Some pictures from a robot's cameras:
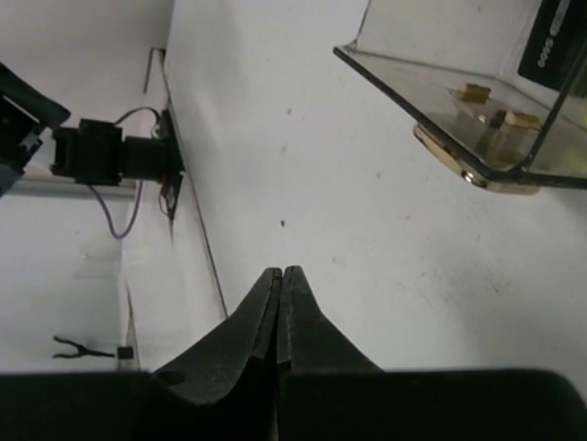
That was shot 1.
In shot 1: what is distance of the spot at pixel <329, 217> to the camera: 0.307 meters
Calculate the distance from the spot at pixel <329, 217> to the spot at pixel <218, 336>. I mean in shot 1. 0.216 meters
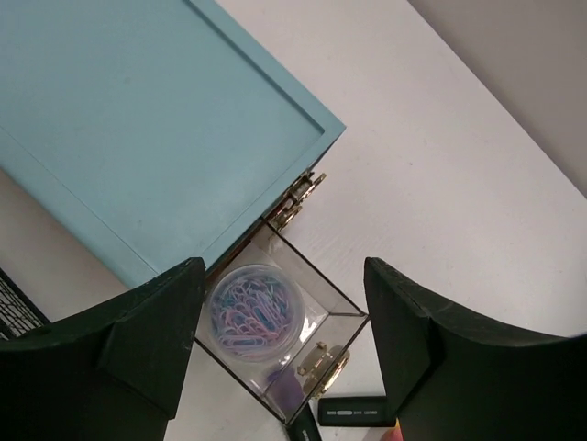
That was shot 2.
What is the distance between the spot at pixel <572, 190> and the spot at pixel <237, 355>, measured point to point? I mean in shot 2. 0.502 meters
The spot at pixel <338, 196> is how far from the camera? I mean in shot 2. 0.389 meters
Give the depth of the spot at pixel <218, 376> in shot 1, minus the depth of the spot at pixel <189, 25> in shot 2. -0.150 meters
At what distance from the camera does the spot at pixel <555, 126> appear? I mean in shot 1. 0.099 meters
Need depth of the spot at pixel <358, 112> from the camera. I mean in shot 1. 0.279 meters
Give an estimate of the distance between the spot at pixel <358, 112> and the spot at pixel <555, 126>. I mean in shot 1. 0.185 meters
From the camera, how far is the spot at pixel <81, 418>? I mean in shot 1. 0.033 meters
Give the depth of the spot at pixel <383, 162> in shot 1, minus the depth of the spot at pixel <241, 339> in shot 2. 0.042 meters
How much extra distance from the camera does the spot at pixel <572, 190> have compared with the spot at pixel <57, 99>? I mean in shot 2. 0.284 meters
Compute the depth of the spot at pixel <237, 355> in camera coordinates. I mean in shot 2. 0.214 meters
